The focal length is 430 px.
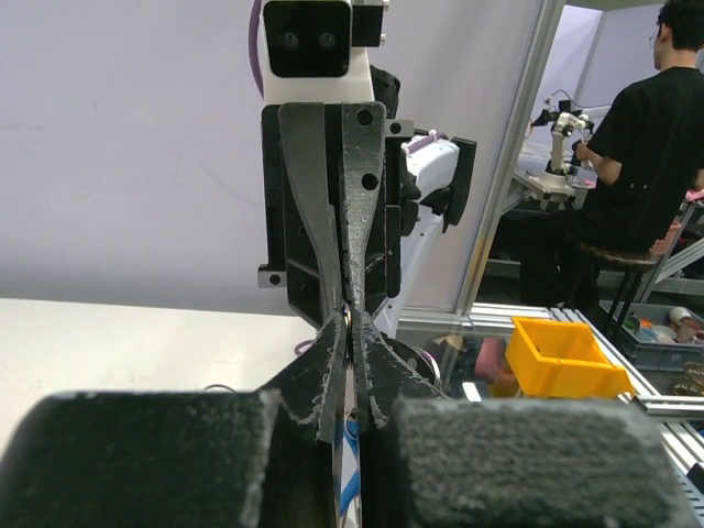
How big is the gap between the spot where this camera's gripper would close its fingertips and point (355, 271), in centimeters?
2.7

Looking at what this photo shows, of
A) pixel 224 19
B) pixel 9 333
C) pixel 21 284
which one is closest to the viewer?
pixel 224 19

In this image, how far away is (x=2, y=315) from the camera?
0.68m

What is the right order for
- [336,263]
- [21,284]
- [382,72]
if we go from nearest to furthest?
1. [336,263]
2. [382,72]
3. [21,284]

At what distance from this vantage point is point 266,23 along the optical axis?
0.652ft

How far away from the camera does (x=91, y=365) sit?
612mm

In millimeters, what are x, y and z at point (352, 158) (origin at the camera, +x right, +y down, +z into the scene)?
(0, -50, 199)

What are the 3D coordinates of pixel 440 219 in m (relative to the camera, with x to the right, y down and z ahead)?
(0.115, -0.064, 0.565)

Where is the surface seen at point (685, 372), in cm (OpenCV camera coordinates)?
(179.0, 55.9, 228.8)

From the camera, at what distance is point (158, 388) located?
59.1 cm

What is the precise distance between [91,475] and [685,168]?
1.97m

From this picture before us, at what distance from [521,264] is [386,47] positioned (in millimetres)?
1731

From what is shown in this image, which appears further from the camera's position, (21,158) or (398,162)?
(21,158)

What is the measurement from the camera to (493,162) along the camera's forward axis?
2.463 feet

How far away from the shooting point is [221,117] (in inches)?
26.20

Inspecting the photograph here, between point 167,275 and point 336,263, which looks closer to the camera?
point 336,263

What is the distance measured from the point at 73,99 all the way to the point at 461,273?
0.72 m

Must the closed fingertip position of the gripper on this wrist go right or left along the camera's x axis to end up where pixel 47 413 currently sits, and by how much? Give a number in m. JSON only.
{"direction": "left", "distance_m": 0.024}

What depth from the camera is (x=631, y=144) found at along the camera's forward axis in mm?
1533

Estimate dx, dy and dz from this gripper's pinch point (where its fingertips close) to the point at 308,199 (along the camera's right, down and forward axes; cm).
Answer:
(-1.9, -4.8, 3.9)

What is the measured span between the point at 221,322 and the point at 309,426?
740mm

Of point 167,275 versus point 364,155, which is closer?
point 364,155

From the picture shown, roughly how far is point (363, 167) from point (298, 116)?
0.04m

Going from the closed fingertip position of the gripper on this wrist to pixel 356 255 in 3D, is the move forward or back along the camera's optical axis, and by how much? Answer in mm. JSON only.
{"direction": "forward", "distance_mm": 25}

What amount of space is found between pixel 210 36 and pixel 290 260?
21.41 inches

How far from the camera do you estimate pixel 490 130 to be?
0.72m

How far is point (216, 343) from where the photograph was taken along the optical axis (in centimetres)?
69.2
